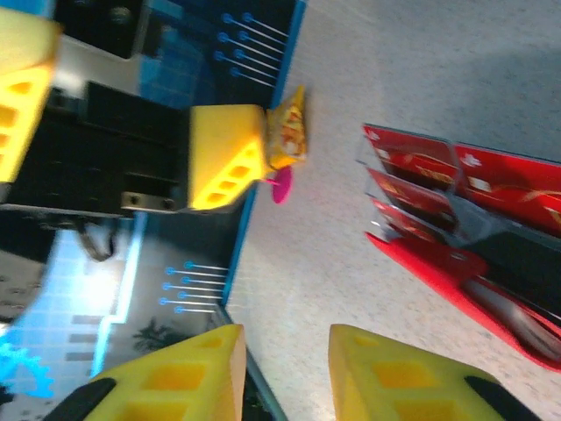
What depth does the camera see pixel <456, 239> at? No need to be exact. Say it as you would aloud.
Nine inches.

What depth does the camera see pixel <520, 338> at? No need to be exact. Say it as you would aloud.
Six inches.

What depth does the camera see pixel <316, 81> at? No need to be exact. Say it as you would aloud.
Twenty-three inches.

